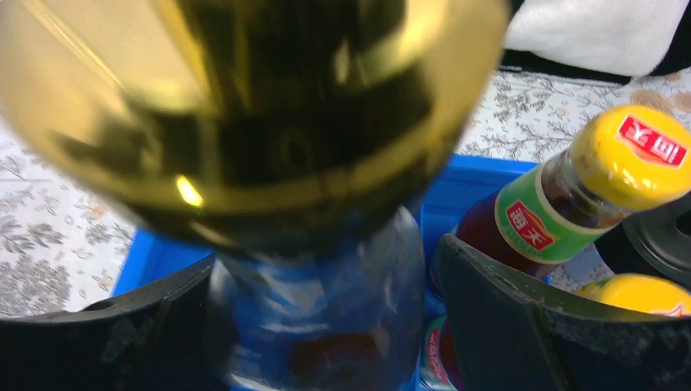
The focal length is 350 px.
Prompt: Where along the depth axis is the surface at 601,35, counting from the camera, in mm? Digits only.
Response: 315

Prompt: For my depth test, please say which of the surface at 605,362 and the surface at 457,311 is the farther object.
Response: surface at 457,311

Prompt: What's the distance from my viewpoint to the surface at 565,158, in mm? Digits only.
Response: 120

